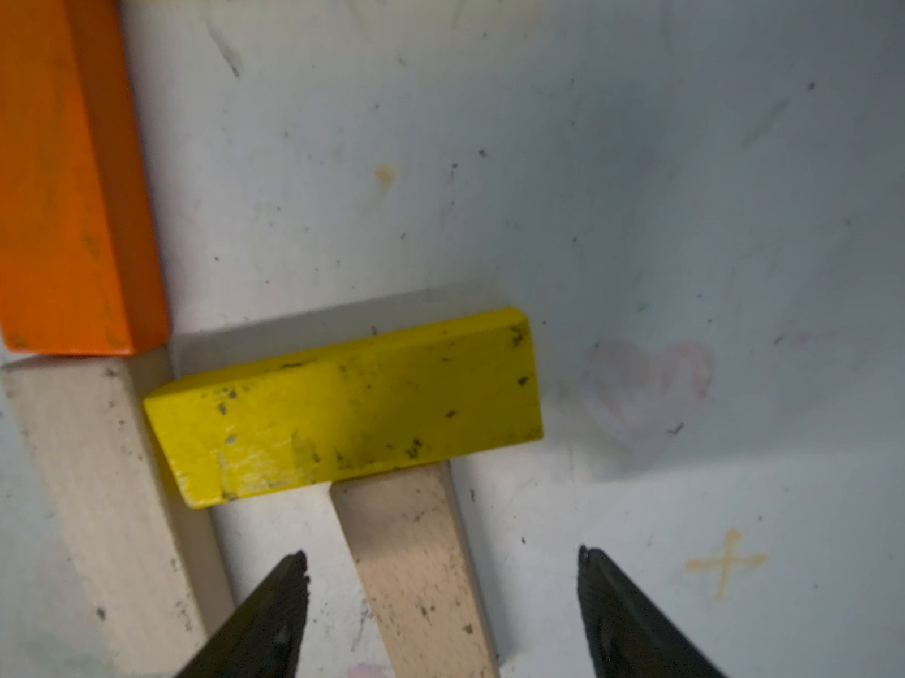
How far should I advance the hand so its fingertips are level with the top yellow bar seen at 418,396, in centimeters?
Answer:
Approx. 1.4 cm.
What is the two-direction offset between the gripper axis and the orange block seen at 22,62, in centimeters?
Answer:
Left: 7.6 cm, up: 10.1 cm.
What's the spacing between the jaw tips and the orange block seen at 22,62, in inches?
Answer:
Approx. 5.0 in.
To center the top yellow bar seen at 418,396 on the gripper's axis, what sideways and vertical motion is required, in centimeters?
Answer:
Left: 0.4 cm, up: 3.8 cm.
